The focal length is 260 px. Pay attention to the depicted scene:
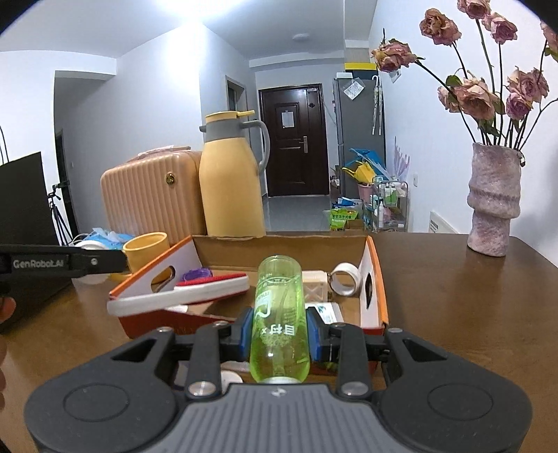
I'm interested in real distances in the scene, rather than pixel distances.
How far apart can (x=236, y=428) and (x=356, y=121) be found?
123.16 inches

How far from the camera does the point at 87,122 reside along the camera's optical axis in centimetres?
275.1

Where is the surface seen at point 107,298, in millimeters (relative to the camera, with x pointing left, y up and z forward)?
(332, -91, 414)

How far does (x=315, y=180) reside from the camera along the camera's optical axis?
4.615m

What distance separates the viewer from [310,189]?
15.417 ft

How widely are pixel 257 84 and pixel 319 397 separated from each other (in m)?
5.178

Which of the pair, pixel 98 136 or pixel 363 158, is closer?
pixel 363 158

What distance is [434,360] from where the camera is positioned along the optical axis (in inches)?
2.67

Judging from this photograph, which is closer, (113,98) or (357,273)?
(357,273)

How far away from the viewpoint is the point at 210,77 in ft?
8.450

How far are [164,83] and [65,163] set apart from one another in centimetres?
244.7

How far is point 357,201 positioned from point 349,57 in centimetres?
217.7

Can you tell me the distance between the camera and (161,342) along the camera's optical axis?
7.7 cm

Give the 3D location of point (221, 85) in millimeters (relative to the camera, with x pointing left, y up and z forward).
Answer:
(780, 2210, 2886)

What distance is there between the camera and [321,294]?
1.146 feet

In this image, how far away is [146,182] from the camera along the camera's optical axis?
1.814 feet

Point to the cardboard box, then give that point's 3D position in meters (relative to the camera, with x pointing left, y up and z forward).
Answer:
(375, 279), at (-0.112, -0.032, 0.291)

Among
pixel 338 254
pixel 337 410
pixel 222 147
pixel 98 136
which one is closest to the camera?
pixel 337 410
